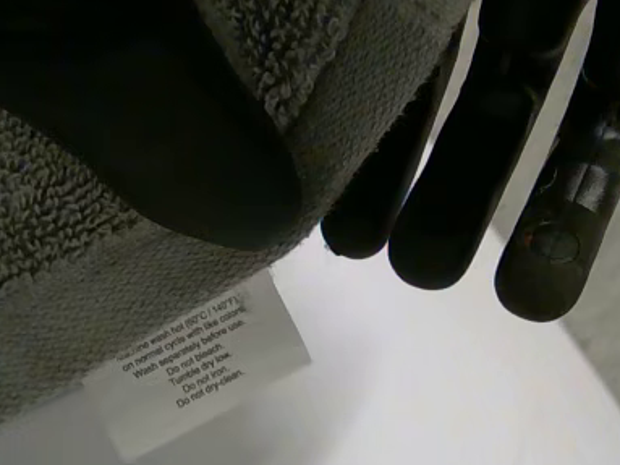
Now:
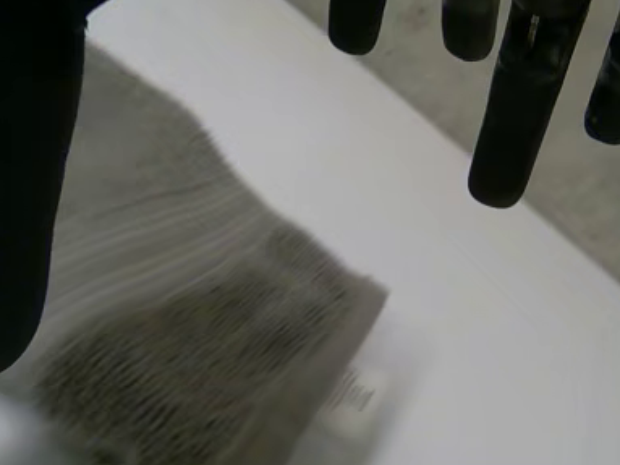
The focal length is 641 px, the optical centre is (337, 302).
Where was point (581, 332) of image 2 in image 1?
[520, 391]
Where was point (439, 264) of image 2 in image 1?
[370, 271]
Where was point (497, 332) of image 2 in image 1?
[417, 366]
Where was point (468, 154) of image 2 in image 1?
hidden
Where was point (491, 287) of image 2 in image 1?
[427, 313]
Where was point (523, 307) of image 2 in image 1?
[459, 345]
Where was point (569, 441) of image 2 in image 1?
out of view
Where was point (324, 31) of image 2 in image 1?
out of view
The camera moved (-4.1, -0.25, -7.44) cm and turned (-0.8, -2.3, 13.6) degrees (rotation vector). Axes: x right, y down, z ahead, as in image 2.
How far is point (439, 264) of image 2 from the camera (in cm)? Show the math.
Match in image 1: (370, 271)
Lens distortion: small
Without the rotation = (370, 271) rotated by (0.8, 2.3, -13.6) degrees = (386, 252)
Shift in x = 386 - 439 = -53 px
Pixels from centre = 386 - 337 = 49 px
Depth = (focal length · move right - pixels from centre · move ahead) / shift = (641 · (-4.1) - 49 · (-7.44)) / (-53) = (-2628.1 - (-364.56)) / (-53) = -2263.54 / (-53) = 42.7 cm
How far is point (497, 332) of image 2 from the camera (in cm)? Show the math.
Match in image 1: (417, 366)
Lens distortion: small
Without the rotation = (417, 366) rotated by (0.8, 2.3, -13.6) degrees = (455, 334)
Shift in x = 455 - 497 = -42 px
Pixels from centre = 455 - 337 = 118 px
Depth = (focal length · move right - pixels from centre · move ahead) / shift = (641 · (-4.1) - 118 · (-7.44)) / (-42) = (-2628.1 - (-877.92)) / (-42) = -1750.18 / (-42) = 41.7 cm
